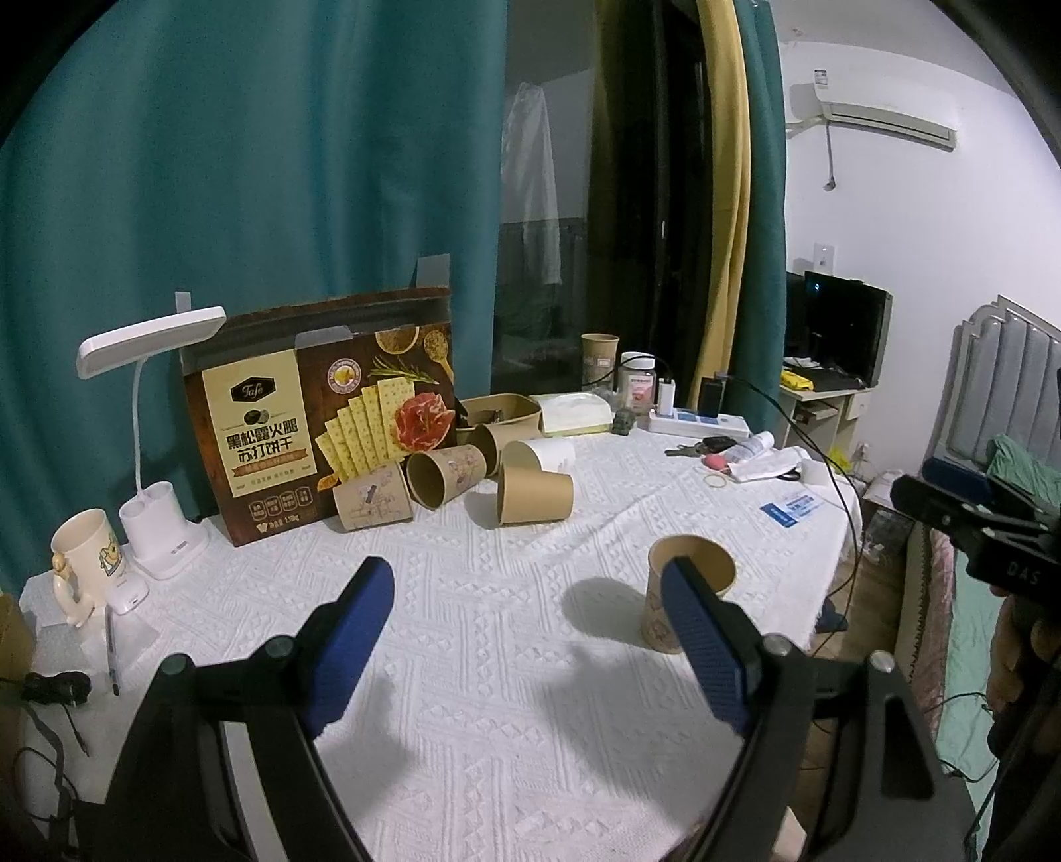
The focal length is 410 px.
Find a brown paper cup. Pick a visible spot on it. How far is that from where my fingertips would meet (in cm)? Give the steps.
Where the fingertips would meet: at (524, 558), depth: about 13.1 cm
Brown paper cup: at (439, 474), depth: about 49.8 cm
Ahead = object depth - fingertip depth = 49.8 - 13.1 = 36.7 cm
Right of the fingertips: about -10.5 cm
Down from the fingertips: about -0.7 cm
Straight-line distance = sqrt(ahead^2 + right^2 + down^2) = sqrt(36.7^2 + (-10.5)^2 + (-0.7)^2) = 38.2 cm
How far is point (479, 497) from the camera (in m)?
0.515
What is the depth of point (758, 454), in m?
0.584
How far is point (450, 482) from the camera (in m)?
0.470
